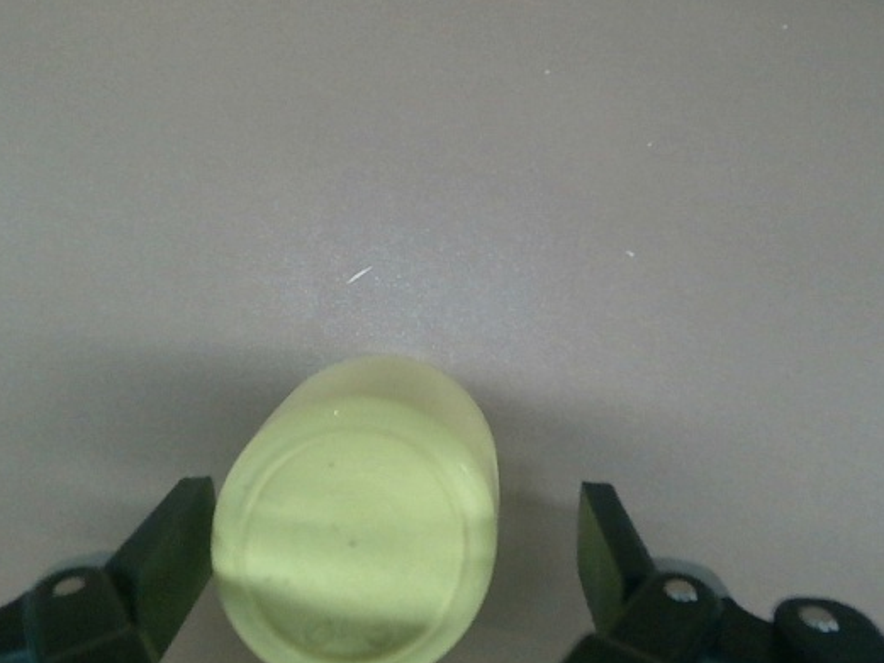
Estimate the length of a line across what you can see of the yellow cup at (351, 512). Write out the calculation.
True size ~ 5.7 cm
Edge pixels: (216, 512), (496, 512)
Size in pixels = 496 - 216 = 280 px
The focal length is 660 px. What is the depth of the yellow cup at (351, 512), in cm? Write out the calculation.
Distance = focal length * true size / size in pixels = 660 * 5.7 / 280 = 13.4 cm
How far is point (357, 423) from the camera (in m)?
0.132
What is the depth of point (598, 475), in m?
0.211
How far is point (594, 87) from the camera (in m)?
0.232
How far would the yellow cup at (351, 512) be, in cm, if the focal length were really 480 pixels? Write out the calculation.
Distance = focal length * true size / size in pixels = 480 * 5.7 / 280 = 9.8 cm
